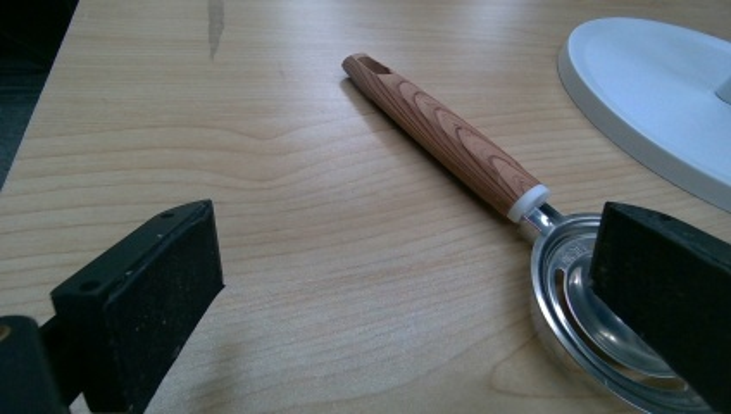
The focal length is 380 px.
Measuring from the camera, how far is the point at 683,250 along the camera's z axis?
7.2cm

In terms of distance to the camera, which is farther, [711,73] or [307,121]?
[711,73]

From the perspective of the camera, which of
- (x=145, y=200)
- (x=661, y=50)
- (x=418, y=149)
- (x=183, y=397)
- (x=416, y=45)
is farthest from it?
(x=661, y=50)

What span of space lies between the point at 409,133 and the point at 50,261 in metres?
0.141

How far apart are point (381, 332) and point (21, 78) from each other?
58.26 inches

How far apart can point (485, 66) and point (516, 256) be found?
142mm

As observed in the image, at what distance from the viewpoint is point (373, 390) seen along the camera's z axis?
4.16 inches

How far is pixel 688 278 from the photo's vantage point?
0.071 metres

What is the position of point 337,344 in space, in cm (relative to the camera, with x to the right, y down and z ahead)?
(-0.9, 4.1, 11.3)

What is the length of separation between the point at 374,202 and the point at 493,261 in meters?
0.051

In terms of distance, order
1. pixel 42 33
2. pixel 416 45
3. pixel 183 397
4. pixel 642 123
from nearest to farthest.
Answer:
1. pixel 183 397
2. pixel 642 123
3. pixel 416 45
4. pixel 42 33

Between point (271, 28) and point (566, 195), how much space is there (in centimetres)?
18.9

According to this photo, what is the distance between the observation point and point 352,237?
13.8 cm

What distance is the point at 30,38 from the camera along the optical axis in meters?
1.004

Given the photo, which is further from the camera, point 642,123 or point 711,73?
point 711,73

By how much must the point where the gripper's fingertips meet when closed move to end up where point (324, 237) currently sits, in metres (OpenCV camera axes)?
(-0.025, 0.009, 0.025)

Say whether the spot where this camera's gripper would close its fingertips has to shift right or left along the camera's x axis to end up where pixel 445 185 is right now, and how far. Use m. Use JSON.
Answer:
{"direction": "right", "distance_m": 0.025}

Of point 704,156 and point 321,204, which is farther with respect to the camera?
point 704,156

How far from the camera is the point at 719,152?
0.194m

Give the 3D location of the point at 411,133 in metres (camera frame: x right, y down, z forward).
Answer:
(0.021, -0.034, 0.172)

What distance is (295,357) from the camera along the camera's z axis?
10.8 cm

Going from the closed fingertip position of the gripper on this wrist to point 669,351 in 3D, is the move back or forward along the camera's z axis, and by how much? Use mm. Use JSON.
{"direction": "back", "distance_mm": 36}

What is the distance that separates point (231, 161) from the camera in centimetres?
15.3

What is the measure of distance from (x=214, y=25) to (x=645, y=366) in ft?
0.841

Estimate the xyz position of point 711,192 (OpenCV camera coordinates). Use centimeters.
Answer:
(16.6, -0.7, 17.8)

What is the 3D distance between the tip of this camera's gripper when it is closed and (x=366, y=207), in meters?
0.037

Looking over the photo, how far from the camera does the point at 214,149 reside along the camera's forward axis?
0.512ft
